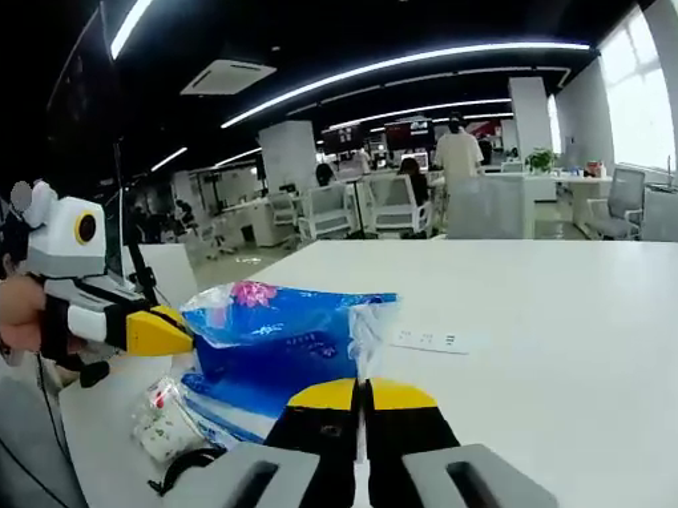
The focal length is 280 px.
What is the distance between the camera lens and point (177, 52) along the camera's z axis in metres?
2.03

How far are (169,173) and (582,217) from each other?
23.259ft

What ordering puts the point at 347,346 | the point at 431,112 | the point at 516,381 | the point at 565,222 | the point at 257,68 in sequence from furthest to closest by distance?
the point at 431,112 > the point at 565,222 > the point at 257,68 > the point at 516,381 > the point at 347,346

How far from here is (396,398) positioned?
8.6 cm

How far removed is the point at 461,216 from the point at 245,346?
1.58 metres

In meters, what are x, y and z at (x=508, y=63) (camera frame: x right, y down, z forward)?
(2.972, -3.439, 3.471)

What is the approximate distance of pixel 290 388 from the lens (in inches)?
5.26

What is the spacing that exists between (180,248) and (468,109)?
225.88 inches

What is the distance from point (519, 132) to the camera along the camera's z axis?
4.30 meters

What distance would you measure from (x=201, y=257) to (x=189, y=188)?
1750 millimetres

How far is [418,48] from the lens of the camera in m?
2.99

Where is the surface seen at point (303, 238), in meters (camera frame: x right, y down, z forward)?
(-0.425, -0.185, 3.383)

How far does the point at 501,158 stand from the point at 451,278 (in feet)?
18.17

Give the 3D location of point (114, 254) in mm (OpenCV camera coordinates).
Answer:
(-620, 3, 593)

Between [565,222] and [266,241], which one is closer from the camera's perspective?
[565,222]

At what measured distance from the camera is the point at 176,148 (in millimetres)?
4875

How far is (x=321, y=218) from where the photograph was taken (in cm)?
315.2

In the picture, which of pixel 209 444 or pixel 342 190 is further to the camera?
pixel 342 190

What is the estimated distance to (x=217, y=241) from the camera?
467.1 cm

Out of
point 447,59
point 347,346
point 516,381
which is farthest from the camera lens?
point 447,59

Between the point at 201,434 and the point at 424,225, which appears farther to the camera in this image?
the point at 424,225

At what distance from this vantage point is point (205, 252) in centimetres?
462.9

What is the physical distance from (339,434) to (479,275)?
680 millimetres
